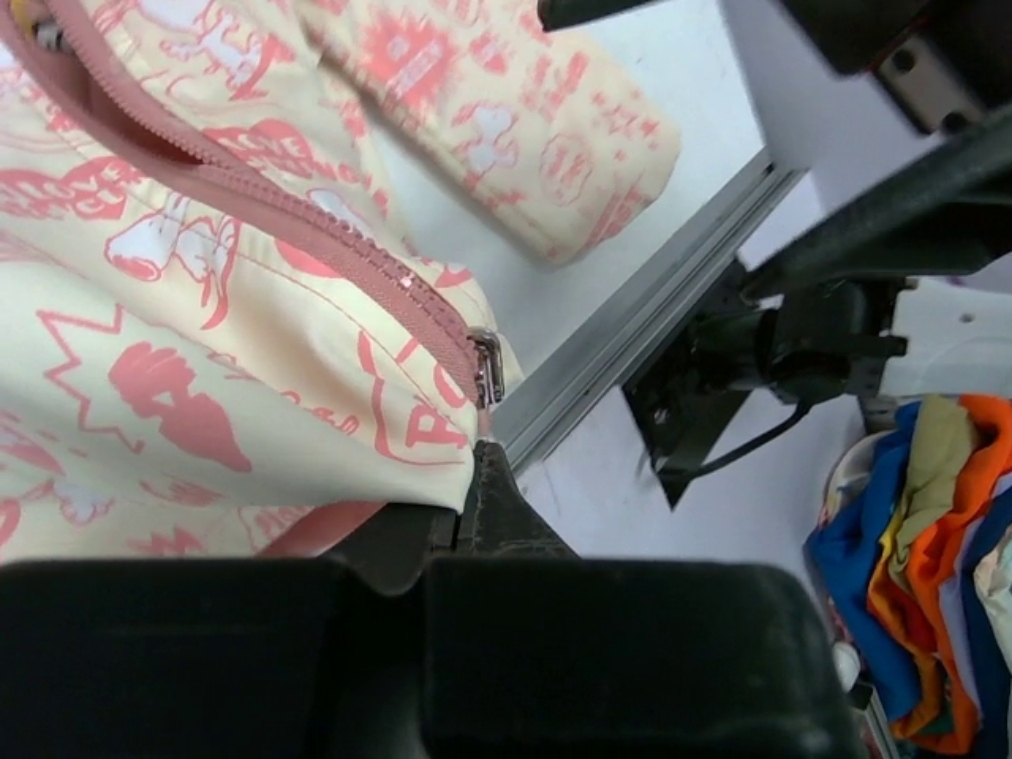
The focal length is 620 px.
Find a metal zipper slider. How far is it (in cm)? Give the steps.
Position in the image: (490, 380)
Edge pixels: (482, 328), (493, 403)
Apparent size = √((493 − 482)² + (403 − 328)²) = 76 px
Real size ≈ 1.8 cm
Distance = focal length × real size / apparent size = 620 × 1.8 / 76 = 14.7 cm
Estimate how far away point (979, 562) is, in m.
0.552
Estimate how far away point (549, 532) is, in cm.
9.0
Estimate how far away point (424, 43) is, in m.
0.337
